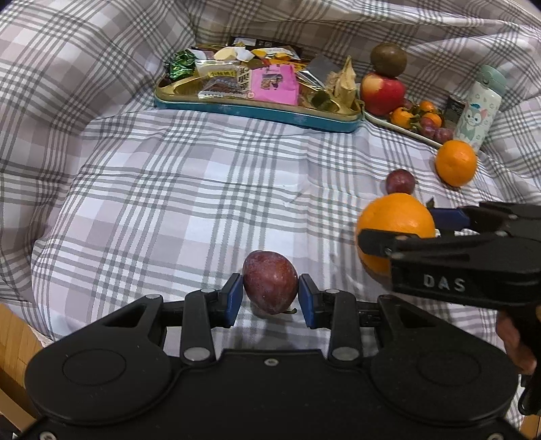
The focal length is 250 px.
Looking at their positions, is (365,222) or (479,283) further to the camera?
(365,222)

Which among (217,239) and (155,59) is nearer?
(217,239)

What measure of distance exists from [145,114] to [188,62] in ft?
0.36

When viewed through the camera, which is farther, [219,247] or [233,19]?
[233,19]

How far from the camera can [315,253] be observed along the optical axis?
22.2cm

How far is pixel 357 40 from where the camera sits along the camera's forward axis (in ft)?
1.20

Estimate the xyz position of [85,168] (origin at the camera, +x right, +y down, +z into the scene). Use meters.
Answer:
(-0.225, -0.062, 0.237)

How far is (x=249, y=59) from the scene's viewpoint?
0.33m

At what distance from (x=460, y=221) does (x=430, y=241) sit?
0.09 m

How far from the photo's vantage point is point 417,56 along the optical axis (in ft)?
1.09

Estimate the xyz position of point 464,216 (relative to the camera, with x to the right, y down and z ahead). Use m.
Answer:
(0.152, -0.003, 0.156)

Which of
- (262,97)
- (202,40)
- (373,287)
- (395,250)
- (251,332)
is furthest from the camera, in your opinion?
(202,40)

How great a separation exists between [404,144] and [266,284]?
33.2 centimetres

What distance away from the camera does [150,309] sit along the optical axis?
0.08m

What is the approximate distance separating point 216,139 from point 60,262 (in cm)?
22.5

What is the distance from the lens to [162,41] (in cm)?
31.3

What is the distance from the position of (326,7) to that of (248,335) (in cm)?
44.3

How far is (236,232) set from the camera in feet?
0.73

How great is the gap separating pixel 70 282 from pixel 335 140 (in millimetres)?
341

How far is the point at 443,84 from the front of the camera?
37.0cm

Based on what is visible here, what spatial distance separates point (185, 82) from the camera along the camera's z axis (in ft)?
0.98

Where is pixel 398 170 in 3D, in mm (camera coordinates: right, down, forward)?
(147, -58, 264)

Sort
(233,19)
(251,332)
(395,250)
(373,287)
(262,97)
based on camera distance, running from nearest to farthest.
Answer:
1. (395,250)
2. (251,332)
3. (373,287)
4. (262,97)
5. (233,19)
